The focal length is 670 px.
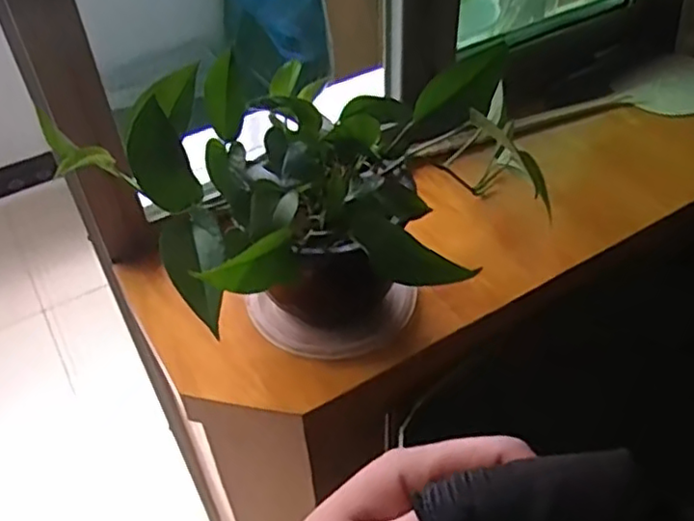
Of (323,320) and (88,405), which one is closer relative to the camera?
(323,320)

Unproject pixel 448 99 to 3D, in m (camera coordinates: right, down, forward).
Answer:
(0.092, -0.145, 0.607)

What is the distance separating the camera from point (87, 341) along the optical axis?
1944 mm

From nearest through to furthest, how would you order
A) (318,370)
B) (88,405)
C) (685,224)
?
(318,370)
(685,224)
(88,405)

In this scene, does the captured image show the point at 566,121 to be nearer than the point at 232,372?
No

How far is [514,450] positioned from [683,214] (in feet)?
2.11

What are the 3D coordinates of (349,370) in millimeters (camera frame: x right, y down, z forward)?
(2, 105, 646)

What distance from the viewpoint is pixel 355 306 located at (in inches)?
26.11

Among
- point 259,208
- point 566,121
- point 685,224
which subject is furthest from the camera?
point 566,121

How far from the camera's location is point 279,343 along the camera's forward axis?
667 millimetres

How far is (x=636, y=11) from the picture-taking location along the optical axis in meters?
1.01

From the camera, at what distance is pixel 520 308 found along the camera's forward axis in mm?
710

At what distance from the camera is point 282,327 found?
0.67m

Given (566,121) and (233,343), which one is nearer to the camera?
(233,343)

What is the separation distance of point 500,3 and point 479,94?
48.2cm

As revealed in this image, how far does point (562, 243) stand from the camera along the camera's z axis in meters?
0.74

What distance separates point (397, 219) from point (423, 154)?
292 millimetres

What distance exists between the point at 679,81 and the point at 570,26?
17.6cm

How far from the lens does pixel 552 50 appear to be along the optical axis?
1.00 m

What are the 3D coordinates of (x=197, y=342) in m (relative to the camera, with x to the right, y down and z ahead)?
(-0.149, 0.081, 0.668)

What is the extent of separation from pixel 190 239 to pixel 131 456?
187.7 centimetres

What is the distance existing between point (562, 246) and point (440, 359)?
0.19m

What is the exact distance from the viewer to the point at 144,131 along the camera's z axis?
525 millimetres
